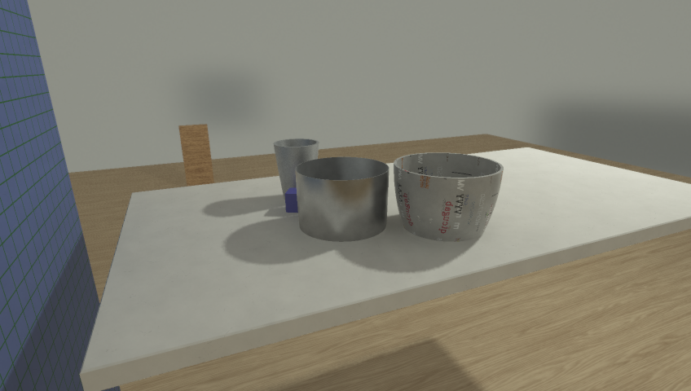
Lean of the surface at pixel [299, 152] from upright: 5°
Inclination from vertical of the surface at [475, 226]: 15°
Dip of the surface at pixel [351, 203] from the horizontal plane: 89°
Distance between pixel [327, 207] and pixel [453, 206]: 21cm
